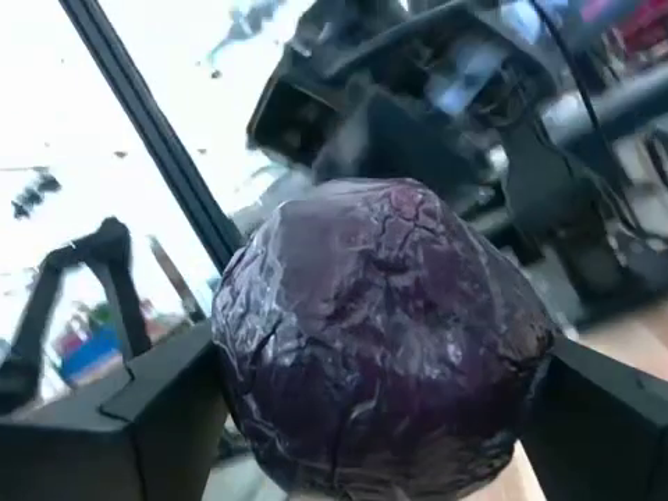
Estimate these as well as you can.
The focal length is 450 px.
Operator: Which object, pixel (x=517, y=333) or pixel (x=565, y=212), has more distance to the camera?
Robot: pixel (x=565, y=212)
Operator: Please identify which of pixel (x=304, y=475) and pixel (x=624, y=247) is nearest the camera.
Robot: pixel (x=304, y=475)
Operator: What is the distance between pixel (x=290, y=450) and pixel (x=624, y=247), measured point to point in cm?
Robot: 49.9
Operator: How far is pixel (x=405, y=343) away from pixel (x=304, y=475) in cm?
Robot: 2.8
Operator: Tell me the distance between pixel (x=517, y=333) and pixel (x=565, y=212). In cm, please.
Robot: 41.7
